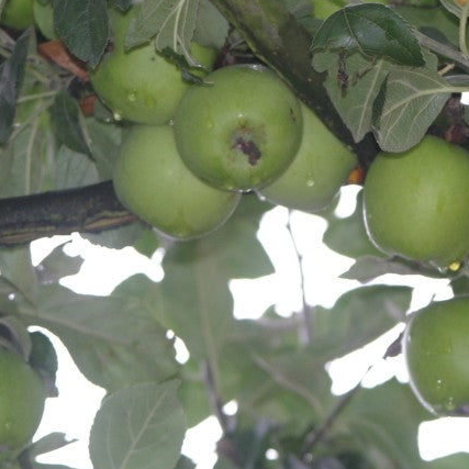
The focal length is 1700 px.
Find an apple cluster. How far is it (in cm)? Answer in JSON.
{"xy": [211, 140], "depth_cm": 90.2}
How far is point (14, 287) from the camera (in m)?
1.041
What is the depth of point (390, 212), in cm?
94.5
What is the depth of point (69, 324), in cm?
109.1
